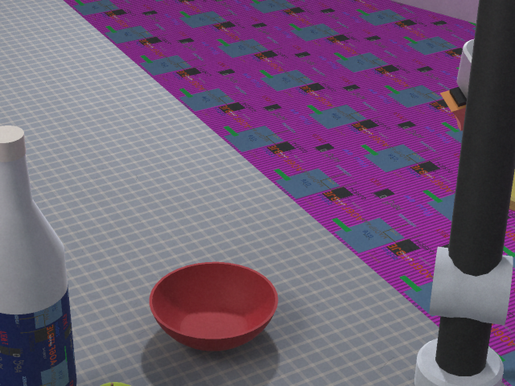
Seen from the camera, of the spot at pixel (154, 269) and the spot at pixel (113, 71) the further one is the spot at pixel (113, 71).
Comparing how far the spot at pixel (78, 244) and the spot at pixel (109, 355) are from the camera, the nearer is the spot at pixel (109, 355).
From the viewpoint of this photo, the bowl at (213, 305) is 1.2 meters away.
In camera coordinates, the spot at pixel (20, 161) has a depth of 0.9 meters.
